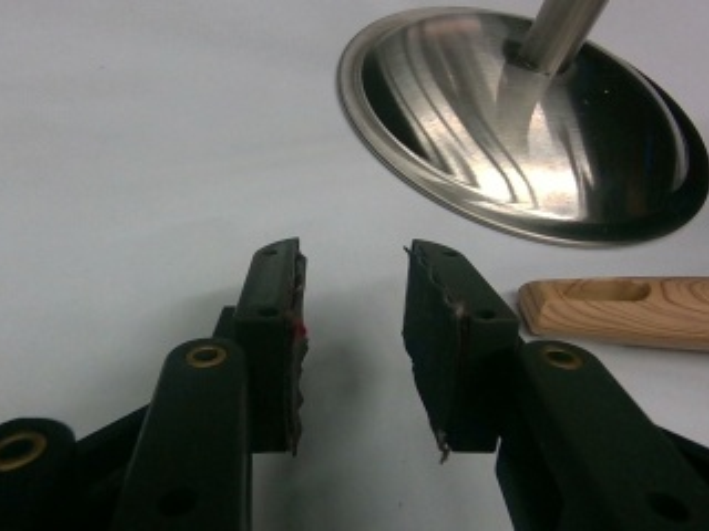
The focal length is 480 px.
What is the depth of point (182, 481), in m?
0.045
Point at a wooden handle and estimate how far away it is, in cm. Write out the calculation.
Location: (696, 315)
Edge pixels: (648, 344), (649, 280)
Size in pixels = sqrt((649 - 648)^2 + (344 - 280)^2) = 64 px
Real size: about 1.7 cm
Distance from the camera = focal length * real size / size in pixels = 480 * 1.7 / 64 = 12.8 cm
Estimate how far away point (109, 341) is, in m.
0.116
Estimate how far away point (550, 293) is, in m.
0.122
